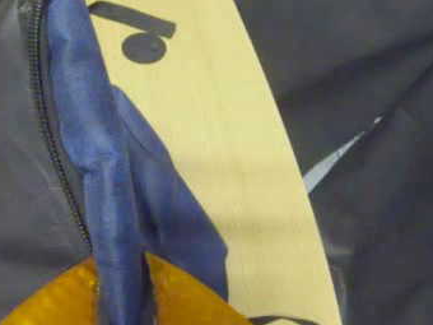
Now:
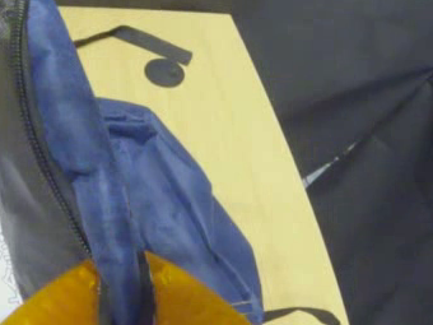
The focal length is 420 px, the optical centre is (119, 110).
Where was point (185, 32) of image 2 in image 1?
[170, 3]
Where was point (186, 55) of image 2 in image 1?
[169, 27]
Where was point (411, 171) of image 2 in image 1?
out of view
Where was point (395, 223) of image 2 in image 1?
[425, 206]
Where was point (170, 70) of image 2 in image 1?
[150, 45]
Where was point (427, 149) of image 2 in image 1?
out of view
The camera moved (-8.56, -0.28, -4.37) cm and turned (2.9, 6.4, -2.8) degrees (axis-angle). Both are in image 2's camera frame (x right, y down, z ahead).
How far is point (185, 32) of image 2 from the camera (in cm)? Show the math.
Same point in image 1: (170, 3)
Lens distortion: too large to triangulate
Depth ≈ 64.2 cm
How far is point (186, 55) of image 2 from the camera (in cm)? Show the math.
Same point in image 1: (169, 27)
Lens distortion: too large to triangulate
Depth ≈ 60.0 cm
